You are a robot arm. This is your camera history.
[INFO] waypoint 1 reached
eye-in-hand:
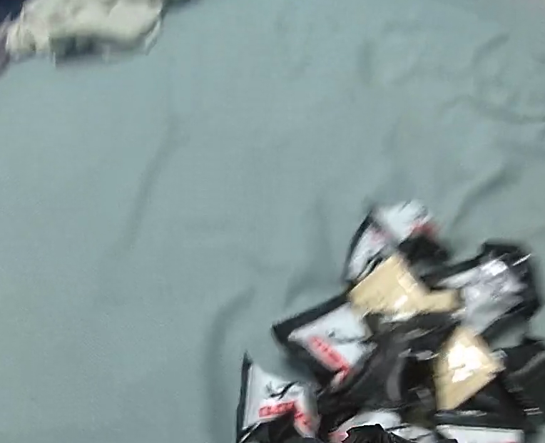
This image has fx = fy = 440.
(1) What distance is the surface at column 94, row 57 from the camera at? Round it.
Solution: 56 centimetres
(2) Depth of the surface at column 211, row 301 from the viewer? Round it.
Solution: 28 centimetres
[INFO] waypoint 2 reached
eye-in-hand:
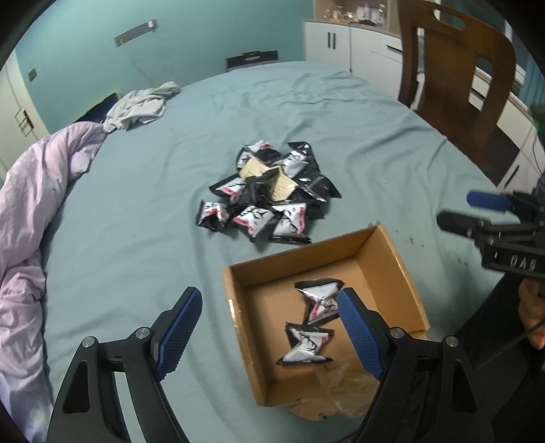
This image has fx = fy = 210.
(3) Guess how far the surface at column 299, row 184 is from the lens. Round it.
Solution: 30 centimetres
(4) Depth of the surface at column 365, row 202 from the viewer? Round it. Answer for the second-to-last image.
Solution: 34 centimetres
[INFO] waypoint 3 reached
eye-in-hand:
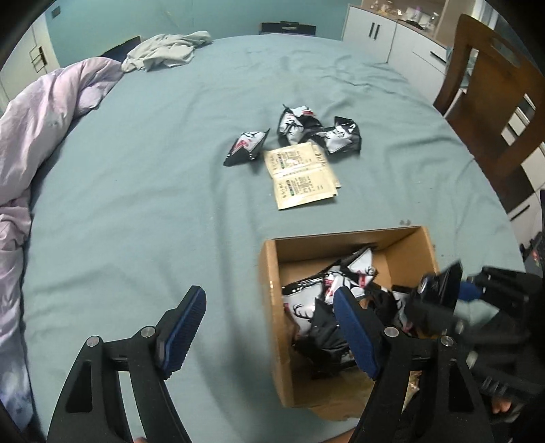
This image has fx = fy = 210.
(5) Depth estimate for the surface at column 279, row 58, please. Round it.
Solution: 45 centimetres
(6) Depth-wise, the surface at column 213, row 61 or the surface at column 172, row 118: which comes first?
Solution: the surface at column 172, row 118
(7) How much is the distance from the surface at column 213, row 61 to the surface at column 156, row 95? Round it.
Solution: 22 centimetres
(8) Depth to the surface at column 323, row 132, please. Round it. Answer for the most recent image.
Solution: 28 centimetres
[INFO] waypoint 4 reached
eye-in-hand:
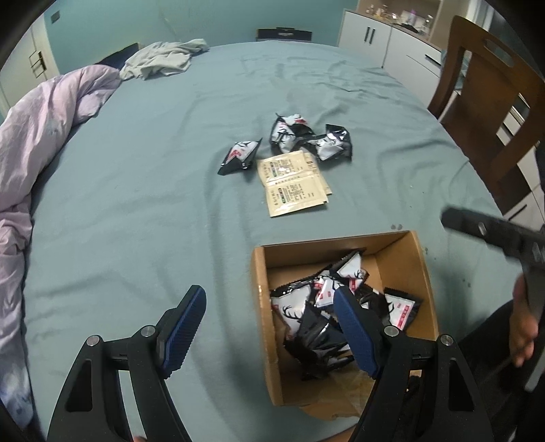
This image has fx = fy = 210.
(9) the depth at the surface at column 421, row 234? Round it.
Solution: 27 centimetres
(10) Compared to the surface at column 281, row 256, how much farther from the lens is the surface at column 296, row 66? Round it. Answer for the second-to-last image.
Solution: 23 centimetres
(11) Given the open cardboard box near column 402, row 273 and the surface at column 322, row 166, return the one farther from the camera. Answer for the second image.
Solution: the surface at column 322, row 166
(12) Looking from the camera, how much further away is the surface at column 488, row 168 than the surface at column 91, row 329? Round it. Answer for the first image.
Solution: 11 centimetres
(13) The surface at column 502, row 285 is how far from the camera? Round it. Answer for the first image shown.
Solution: 25 centimetres
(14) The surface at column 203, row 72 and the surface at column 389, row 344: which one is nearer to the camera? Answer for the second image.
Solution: the surface at column 389, row 344
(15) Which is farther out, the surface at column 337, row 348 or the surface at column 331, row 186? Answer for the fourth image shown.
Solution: the surface at column 331, row 186
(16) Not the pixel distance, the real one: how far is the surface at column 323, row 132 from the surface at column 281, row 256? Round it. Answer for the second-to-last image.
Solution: 20 centimetres
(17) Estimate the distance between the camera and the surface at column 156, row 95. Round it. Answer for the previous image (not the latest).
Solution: 36 centimetres
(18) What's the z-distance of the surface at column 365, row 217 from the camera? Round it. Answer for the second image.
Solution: 29 centimetres
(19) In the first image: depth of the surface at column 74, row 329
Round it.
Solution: 27 centimetres
